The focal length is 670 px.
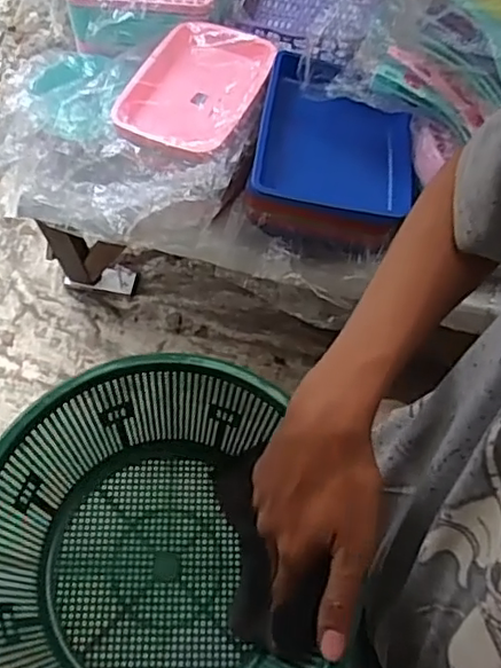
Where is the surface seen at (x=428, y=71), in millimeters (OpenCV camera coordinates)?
(271, -400, 991)

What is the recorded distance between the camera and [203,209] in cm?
107.1

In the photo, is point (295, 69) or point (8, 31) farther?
point (8, 31)

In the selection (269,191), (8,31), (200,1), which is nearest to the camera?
(269,191)

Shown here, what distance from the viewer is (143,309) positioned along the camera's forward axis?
1.64 meters

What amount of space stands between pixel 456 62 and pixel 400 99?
0.356 ft

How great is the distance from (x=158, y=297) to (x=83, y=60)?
607 mm

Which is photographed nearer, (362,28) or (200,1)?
(362,28)

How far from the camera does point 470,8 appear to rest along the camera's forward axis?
0.90 m

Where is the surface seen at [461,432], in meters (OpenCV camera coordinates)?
(0.122, 0.056, 0.399)

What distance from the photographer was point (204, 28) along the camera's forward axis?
3.926ft

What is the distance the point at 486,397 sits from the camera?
380 mm

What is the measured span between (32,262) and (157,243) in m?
0.68

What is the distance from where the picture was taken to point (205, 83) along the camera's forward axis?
1.18 m

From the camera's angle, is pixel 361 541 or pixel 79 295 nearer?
pixel 361 541

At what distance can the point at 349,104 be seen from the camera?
1.11 meters

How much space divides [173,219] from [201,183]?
7.9cm

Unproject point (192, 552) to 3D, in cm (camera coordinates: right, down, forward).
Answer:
(-4.8, 17.6, 56.6)

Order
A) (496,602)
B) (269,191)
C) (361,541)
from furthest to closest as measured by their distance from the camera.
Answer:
(269,191) > (361,541) > (496,602)

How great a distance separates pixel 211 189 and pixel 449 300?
0.68 meters

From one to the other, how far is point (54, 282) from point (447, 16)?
1.13 m

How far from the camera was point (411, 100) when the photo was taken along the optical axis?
1.02m

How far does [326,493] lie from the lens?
0.42 m
